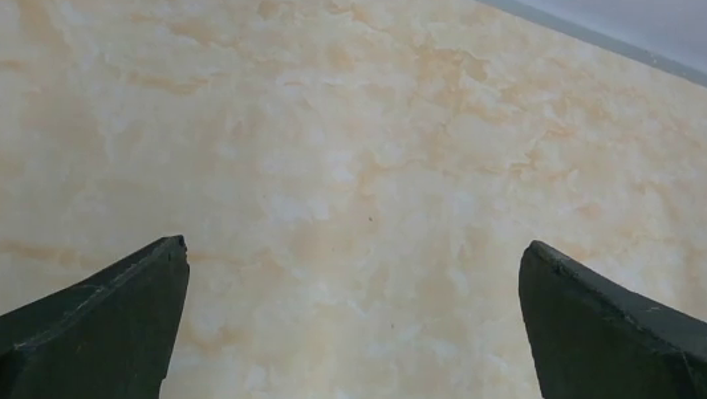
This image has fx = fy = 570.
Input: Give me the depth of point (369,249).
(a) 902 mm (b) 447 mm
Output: b
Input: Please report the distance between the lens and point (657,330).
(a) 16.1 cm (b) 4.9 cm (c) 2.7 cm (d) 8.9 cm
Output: d
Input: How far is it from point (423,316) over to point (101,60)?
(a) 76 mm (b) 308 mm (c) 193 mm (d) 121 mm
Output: b
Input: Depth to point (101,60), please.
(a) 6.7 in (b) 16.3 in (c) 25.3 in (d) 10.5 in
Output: b
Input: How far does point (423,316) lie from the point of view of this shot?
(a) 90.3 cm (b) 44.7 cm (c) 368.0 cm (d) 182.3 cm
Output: b
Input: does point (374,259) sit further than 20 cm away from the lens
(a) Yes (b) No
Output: a
